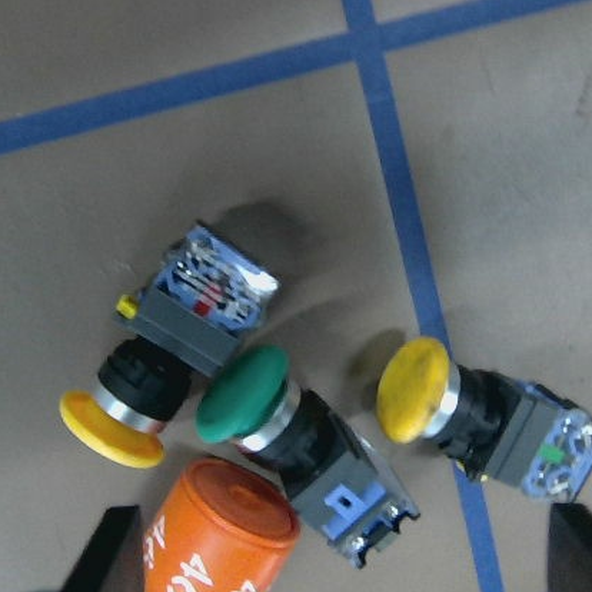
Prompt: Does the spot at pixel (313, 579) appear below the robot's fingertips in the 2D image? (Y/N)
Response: Y

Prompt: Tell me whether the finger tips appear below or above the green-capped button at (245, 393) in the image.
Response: below

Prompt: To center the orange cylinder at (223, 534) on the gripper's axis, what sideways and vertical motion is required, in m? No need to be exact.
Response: 0.04 m left, 0.03 m down

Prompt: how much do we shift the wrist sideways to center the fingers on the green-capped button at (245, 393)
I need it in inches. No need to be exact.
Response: 1 in left

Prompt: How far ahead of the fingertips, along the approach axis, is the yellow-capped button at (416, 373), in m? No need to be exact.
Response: 0.07 m

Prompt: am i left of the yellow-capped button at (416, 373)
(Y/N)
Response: Y

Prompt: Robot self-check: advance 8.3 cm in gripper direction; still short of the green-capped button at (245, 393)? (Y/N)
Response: N

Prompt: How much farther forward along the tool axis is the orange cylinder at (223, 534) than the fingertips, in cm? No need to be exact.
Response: 4 cm

